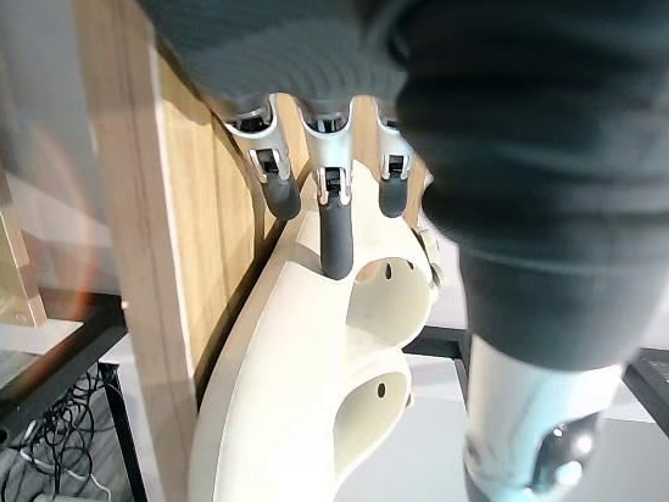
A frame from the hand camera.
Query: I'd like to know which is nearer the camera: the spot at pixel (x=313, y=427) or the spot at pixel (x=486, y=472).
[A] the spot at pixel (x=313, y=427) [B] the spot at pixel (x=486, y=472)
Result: [B]
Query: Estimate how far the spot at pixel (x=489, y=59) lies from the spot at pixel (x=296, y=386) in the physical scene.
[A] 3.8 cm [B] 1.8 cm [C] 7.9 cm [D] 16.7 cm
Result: [C]
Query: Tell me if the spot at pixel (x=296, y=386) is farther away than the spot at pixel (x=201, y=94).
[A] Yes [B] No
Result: [A]
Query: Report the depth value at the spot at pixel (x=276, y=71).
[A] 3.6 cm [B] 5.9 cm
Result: [B]
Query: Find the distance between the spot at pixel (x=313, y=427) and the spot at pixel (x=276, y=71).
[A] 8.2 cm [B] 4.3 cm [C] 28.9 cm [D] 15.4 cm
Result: [A]
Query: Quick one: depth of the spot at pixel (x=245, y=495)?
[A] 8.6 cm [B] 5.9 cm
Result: [A]
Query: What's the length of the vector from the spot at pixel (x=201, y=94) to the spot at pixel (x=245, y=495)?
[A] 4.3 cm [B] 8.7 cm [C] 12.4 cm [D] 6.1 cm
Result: [B]
